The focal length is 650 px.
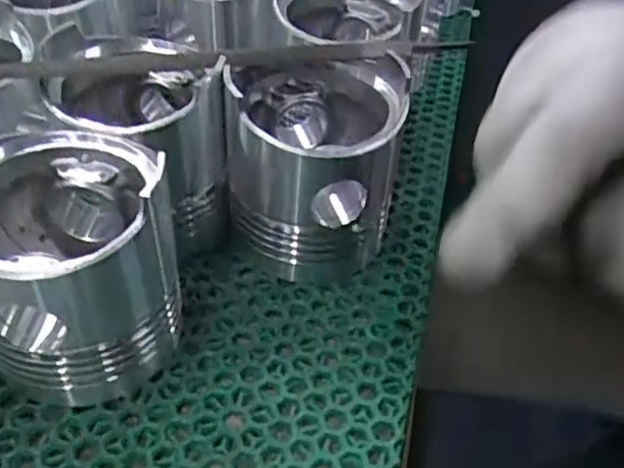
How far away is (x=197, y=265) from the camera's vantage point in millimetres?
335

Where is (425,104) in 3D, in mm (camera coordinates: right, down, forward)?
(80, -91, 459)

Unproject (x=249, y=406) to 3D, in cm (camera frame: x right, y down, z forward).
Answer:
(-2.7, 7.5, 27.8)

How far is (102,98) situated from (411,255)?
0.184m

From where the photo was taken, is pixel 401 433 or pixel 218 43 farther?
pixel 218 43

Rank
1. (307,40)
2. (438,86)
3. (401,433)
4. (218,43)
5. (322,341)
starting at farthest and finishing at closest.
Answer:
(438,86) > (218,43) > (307,40) > (322,341) > (401,433)

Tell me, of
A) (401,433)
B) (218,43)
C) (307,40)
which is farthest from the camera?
(218,43)

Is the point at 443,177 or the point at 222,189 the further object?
the point at 443,177

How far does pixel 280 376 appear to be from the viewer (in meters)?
0.291

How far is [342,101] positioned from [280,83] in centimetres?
3.4

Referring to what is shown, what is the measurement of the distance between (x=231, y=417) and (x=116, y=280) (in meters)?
0.076

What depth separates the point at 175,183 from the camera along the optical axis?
0.337 metres

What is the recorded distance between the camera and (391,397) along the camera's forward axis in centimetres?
28.6

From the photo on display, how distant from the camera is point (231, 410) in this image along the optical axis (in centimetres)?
27.8

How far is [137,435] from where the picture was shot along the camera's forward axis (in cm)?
26.5

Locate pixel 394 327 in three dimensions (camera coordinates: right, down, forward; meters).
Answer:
(0.041, 0.046, 0.315)

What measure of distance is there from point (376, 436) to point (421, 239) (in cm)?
12.9

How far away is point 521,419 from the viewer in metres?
0.399

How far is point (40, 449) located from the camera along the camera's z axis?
0.842 feet

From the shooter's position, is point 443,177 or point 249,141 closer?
point 249,141

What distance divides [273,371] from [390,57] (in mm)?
159

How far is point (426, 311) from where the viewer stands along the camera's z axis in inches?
12.65
